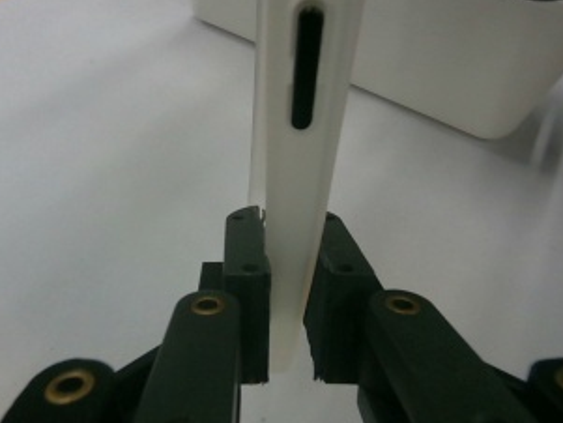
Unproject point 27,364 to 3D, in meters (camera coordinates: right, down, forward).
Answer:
(-0.109, 0.065, 0.164)

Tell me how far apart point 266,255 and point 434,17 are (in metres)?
0.222

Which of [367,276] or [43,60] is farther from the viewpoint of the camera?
[43,60]

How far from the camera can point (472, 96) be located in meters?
0.266

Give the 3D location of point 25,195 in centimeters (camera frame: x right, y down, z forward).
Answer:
(-14.2, -0.9, 21.4)

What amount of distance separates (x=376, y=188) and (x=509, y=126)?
0.100 meters

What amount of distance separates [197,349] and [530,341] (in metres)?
0.203

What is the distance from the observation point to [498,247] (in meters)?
0.240

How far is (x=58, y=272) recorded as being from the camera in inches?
7.50

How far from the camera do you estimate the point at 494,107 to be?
265 mm

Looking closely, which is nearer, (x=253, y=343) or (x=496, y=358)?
(x=253, y=343)

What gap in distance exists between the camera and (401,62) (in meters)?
0.274

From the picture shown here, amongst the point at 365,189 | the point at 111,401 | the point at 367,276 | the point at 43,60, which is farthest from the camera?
the point at 43,60

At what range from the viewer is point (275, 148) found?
0.226 ft

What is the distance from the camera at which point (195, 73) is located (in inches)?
11.80

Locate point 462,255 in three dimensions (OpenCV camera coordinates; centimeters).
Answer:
(10.0, 2.4, 23.4)

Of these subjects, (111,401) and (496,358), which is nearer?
(111,401)

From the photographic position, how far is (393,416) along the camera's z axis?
67 millimetres

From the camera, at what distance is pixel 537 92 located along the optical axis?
252mm

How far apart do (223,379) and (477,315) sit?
19.2cm

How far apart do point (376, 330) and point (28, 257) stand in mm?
188

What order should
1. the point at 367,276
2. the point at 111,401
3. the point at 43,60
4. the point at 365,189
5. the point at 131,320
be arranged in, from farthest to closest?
the point at 43,60, the point at 365,189, the point at 131,320, the point at 367,276, the point at 111,401

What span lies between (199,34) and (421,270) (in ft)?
0.829
